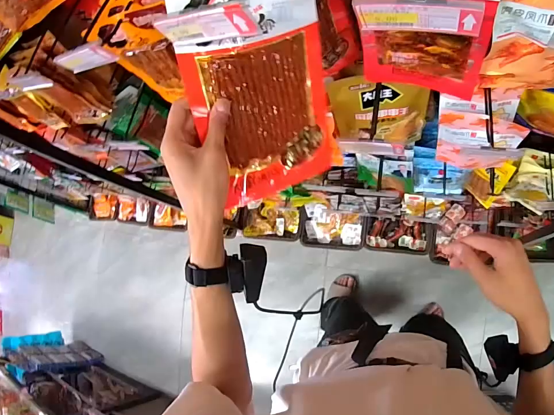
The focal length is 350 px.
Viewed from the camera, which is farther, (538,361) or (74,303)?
(74,303)

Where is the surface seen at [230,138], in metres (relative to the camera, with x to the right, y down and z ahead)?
(-0.057, -0.081, 0.415)

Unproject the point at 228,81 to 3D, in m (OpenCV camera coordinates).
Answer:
(-0.059, -0.141, 0.380)

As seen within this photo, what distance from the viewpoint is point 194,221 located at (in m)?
0.383

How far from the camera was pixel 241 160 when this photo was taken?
0.433m

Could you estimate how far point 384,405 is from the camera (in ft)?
1.000

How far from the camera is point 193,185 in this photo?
37.3 centimetres

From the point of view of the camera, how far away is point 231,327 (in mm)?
427

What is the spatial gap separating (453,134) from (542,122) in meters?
0.306

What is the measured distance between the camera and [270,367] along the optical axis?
63.93 inches

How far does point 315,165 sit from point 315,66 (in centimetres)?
13.8

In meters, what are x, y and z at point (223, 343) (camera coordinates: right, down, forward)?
(-0.072, 0.170, 0.420)

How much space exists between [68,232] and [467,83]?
2.483 meters

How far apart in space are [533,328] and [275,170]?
390 millimetres

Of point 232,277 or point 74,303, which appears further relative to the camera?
point 74,303

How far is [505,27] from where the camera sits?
12.11 inches

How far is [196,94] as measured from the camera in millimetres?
380

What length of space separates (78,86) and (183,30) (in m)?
0.476

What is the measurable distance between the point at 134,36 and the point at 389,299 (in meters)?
1.548

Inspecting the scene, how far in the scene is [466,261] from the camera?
407mm
